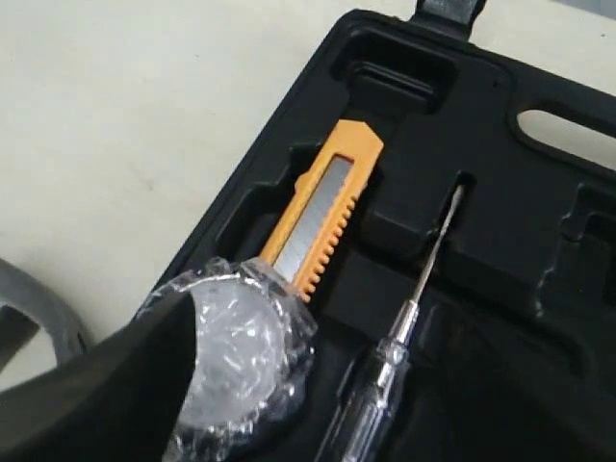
forward distance from the fingertips along the approach axis to the screwdriver = 18 mm
wrist-cam TCP alignment to the screwdriver = right by 16 mm, then down by 41 mm
